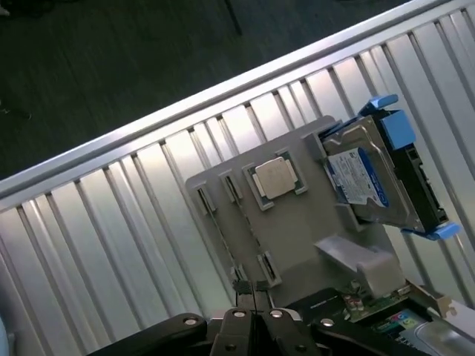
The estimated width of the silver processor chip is 4.9 cm.
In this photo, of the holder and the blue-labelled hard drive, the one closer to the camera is the blue-labelled hard drive.
